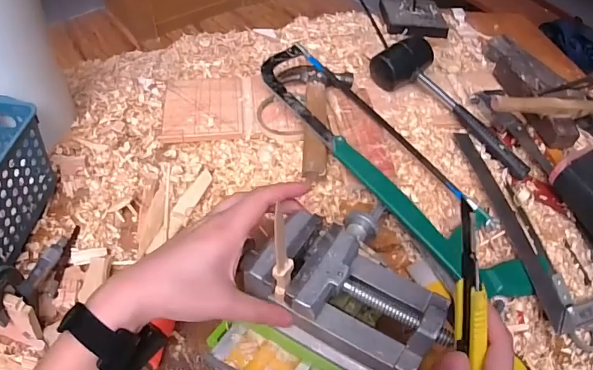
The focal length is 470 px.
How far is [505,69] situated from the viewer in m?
0.653

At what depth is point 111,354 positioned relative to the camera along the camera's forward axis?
11.30 inches

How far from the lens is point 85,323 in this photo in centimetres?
28.3

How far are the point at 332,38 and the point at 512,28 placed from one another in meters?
0.405

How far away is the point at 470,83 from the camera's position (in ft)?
2.211

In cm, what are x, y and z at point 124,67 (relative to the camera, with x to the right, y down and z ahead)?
(-27.8, -18.9, 70.0)

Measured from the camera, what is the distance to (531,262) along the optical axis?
0.471m

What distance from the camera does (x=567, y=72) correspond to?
0.759 meters

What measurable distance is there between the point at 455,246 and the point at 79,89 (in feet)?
1.913

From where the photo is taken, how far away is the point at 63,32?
2.038m

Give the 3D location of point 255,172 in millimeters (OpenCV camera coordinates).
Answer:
(-48, -14, 548)

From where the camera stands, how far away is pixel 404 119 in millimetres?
610

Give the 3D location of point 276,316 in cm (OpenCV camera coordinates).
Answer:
(-1.5, 10.1, 34.6)

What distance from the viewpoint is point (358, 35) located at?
0.767 meters
